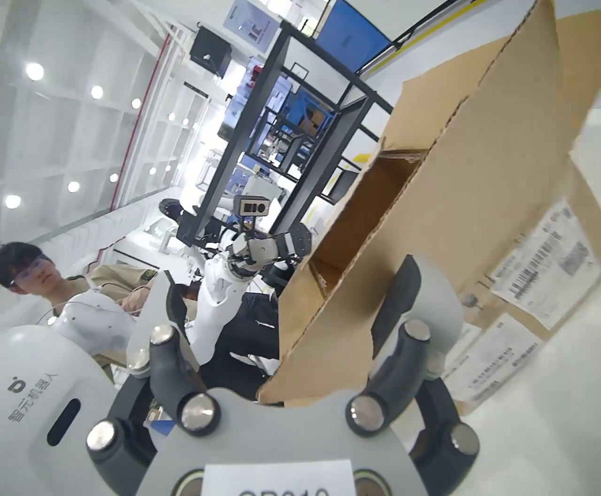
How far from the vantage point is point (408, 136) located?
0.317 metres

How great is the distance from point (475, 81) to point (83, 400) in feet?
2.201

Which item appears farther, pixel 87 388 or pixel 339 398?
pixel 87 388

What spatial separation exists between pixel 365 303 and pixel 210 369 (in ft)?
3.297

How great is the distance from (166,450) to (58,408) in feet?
1.374

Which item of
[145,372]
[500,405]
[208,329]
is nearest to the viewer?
[145,372]

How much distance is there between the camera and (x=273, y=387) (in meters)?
0.145

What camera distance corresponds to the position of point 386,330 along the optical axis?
3.32 inches

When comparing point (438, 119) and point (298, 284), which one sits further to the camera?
point (298, 284)

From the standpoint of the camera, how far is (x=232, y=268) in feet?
1.477

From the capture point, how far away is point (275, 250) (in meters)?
0.412

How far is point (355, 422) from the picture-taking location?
0.053 meters

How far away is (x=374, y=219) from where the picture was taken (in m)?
0.462

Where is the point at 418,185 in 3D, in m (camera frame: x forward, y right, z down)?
(0.113, 0.063, -0.029)

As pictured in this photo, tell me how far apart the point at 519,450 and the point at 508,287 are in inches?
6.94

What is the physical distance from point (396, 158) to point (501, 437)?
391 mm

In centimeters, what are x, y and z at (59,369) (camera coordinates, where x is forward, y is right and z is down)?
(31.0, -35.4, 18.9)

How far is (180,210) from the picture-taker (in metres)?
1.746

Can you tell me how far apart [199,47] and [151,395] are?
4.718 meters

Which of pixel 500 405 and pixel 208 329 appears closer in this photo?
pixel 500 405

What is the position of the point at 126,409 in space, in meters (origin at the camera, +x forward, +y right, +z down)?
(0.066, -0.053, 0.051)

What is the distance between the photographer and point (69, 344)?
357 millimetres

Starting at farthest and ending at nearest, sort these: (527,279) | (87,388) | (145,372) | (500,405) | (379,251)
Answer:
(87,388) > (500,405) > (527,279) > (379,251) > (145,372)
